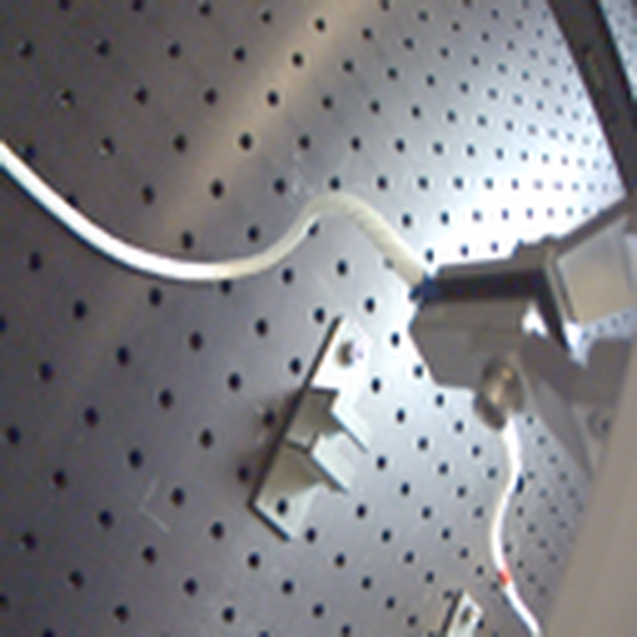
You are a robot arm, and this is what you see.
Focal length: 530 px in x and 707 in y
clip pixel = column 311, row 450
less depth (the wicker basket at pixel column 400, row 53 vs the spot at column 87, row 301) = not in view
the spot at column 166, row 390 range from camera = 229 mm
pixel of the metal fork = metal fork not found
